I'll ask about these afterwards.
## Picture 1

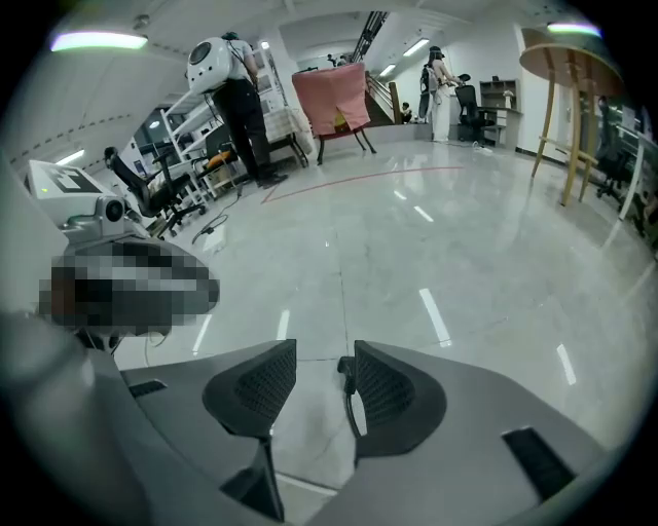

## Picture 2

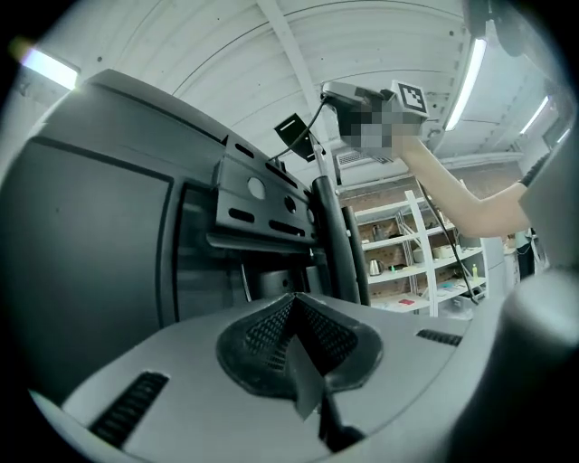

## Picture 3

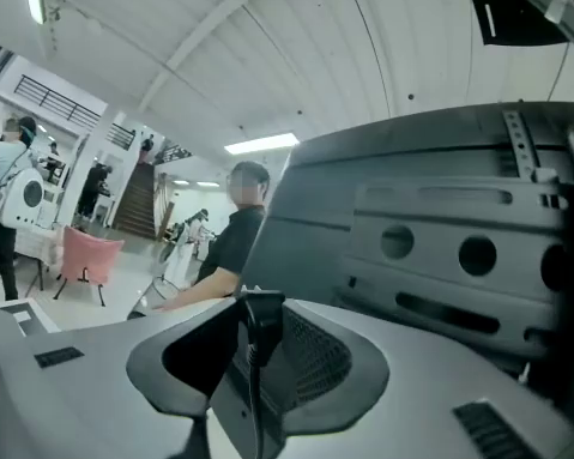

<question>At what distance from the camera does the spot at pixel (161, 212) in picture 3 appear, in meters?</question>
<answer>4.86 metres</answer>
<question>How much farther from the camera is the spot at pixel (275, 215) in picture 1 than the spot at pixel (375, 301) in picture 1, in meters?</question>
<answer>0.39 metres</answer>
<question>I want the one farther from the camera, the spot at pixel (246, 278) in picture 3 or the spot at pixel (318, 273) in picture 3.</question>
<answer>the spot at pixel (246, 278) in picture 3</answer>
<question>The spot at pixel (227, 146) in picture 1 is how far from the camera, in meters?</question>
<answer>1.53 metres</answer>
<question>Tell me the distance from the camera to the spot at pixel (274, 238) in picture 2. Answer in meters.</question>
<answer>0.16 metres</answer>
